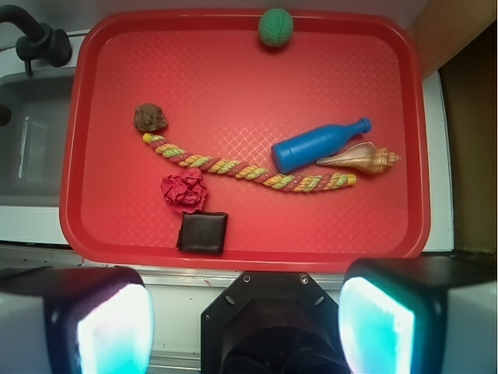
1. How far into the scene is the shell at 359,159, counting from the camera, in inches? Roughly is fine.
11
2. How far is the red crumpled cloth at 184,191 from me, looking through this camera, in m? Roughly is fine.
0.28
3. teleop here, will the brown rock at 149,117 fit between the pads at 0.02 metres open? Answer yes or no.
no
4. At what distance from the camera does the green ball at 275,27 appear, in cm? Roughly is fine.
29
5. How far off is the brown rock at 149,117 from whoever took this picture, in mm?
294
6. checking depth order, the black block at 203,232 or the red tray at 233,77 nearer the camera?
black block
